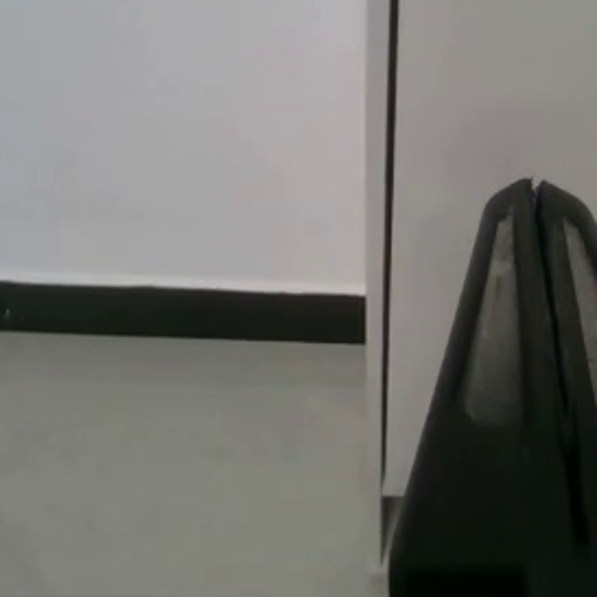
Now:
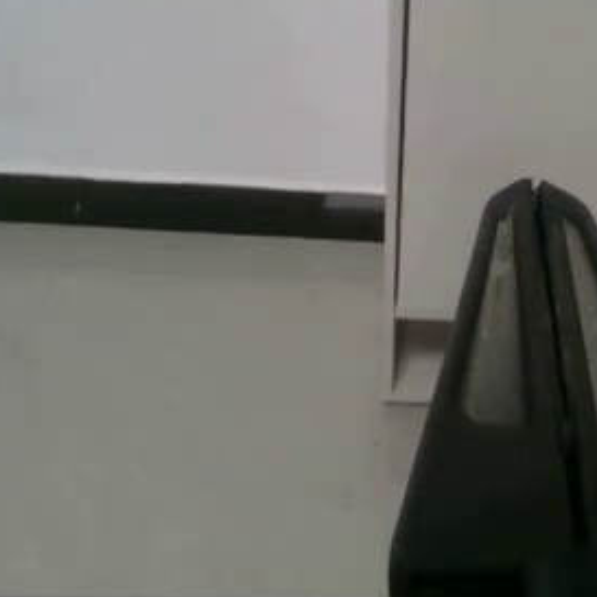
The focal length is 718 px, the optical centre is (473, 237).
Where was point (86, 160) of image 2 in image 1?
[13, 259]
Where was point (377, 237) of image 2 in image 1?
[360, 337]
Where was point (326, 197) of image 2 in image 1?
[302, 299]
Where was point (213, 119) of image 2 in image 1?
[163, 214]
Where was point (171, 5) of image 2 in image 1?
[105, 86]
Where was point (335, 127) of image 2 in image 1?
[311, 223]
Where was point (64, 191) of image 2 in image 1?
out of view
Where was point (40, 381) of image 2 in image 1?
out of view
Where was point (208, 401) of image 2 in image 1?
[149, 576]
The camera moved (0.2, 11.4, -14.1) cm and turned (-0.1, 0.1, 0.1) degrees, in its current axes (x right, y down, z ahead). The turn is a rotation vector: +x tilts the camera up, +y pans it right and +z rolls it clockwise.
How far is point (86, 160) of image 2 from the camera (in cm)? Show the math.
In image 1: (13, 259)
Lens distortion: small
Without the rotation = (13, 259) rotated by (0.1, -0.1, -0.1) degrees = (11, 259)
Disparity in y = 259 - 160 = 99 px
Pixels from centre = 259 - 237 = 22 px
Depth = (focal length * move down - pixels from centre * move ahead) / disparity = (718 * 11.4 - 22 * (-14.1)) / 99 = (8185.2 - (-310.2)) / 99 = 8495.4 / 99 = 85.8 cm
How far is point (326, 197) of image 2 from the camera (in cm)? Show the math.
In image 1: (302, 299)
Lens distortion: small
Without the rotation = (302, 299) rotated by (0.1, -0.1, -0.1) degrees = (301, 298)
Disparity in y = 298 - 197 = 101 px
Pixels from centre = 298 - 237 = 61 px
Depth = (focal length * move down - pixels from centre * move ahead) / disparity = (718 * 11.4 - 61 * (-14.1)) / 101 = (8185.2 - (-860.1)) / 101 = 9045.3 / 101 = 89.6 cm
